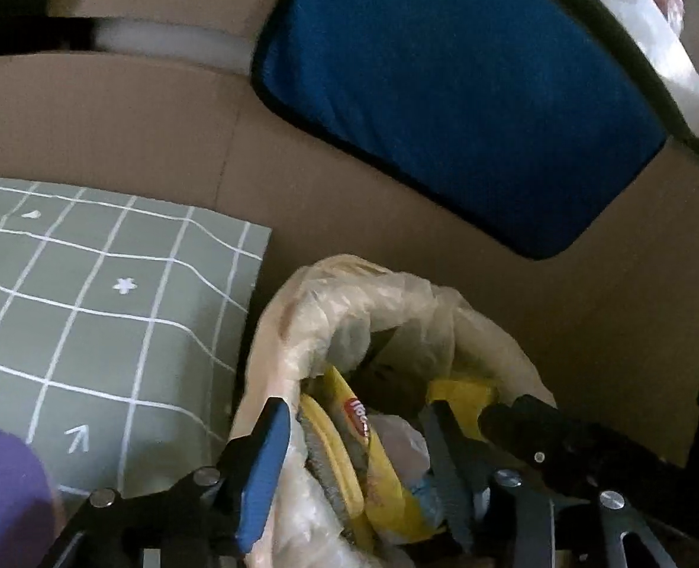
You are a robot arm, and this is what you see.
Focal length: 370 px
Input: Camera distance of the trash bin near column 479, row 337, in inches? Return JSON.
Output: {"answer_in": 10.4}
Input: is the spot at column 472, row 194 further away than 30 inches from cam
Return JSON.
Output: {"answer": false}
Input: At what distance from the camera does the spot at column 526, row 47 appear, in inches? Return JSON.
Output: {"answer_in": 8.1}
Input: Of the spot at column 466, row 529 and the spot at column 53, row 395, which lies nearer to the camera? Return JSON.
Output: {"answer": "spot at column 466, row 529"}
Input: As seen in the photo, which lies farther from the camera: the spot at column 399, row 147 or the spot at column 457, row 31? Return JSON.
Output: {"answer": "spot at column 399, row 147"}
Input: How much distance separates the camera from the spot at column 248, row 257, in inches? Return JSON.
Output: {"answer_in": 10.4}
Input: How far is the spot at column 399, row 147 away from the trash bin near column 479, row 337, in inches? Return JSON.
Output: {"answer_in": 6.1}
